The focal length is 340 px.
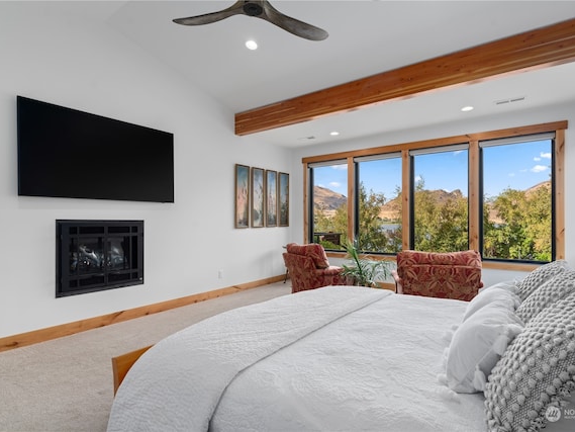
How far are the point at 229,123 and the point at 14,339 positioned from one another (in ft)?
12.7

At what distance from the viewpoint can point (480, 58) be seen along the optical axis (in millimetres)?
3221

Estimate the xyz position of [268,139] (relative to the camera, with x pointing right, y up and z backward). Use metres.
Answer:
(-0.34, 1.38, -6.16)

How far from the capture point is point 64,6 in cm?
359

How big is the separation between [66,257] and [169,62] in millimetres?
2753

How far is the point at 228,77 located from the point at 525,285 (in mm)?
4181

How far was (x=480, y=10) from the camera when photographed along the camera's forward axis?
2.86 meters

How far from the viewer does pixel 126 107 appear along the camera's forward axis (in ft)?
13.8

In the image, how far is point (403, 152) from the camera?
18.3 feet

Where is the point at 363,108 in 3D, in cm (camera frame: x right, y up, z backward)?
(95, 133, -422)

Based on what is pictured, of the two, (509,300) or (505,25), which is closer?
(509,300)

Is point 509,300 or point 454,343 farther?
point 509,300

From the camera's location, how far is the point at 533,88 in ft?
12.3

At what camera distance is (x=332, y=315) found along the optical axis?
1857 mm

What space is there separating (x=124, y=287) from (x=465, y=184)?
4947mm

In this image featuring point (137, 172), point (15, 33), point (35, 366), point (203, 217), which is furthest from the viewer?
point (203, 217)

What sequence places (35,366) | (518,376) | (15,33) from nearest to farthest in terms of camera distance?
(518,376)
(35,366)
(15,33)

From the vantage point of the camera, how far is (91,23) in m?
3.89

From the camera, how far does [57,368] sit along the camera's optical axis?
279 cm

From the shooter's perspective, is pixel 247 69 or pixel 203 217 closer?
pixel 247 69

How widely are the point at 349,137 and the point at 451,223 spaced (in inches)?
88.6

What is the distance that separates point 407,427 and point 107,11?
182 inches

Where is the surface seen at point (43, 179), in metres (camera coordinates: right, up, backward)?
(-2.40, 0.36, -3.44)
